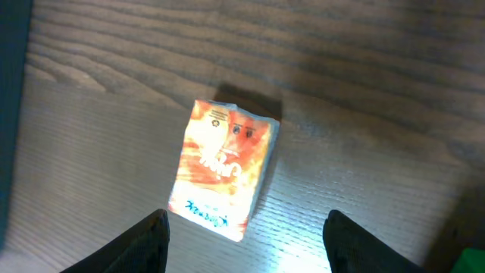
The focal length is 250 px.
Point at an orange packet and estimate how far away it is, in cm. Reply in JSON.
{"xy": [229, 137], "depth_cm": 14.0}
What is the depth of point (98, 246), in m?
0.22
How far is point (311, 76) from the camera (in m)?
0.15
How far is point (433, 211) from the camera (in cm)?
13.4
